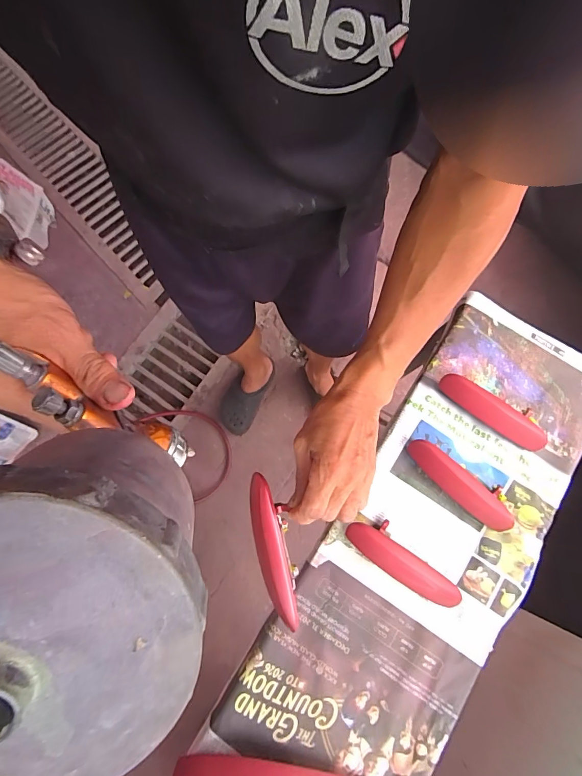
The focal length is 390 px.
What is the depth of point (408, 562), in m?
0.497
